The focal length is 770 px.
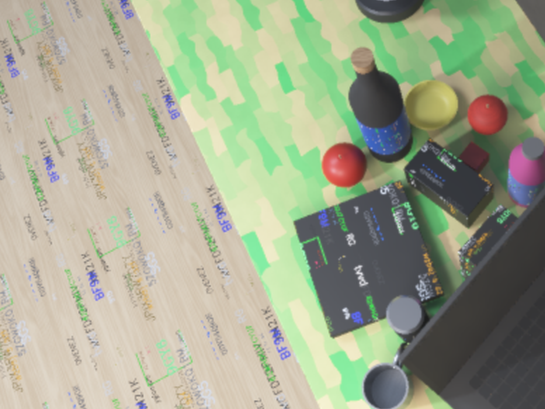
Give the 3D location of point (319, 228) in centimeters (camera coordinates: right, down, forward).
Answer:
(7.5, 3.8, 122.0)

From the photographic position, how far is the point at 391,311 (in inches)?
41.01

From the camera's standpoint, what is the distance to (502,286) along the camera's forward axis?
1.027 m

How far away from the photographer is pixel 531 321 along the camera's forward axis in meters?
1.102

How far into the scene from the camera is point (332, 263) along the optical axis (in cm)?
119.8

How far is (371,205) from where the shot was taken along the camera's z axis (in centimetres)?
120.7

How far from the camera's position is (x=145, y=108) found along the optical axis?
91.70 inches

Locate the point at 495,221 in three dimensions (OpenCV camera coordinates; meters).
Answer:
(0.298, 0.024, 1.001)

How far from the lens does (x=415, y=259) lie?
3.819 ft

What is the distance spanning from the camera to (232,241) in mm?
2137

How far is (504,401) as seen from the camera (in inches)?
42.58

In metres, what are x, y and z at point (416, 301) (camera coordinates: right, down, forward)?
(0.196, 0.133, 1.036)
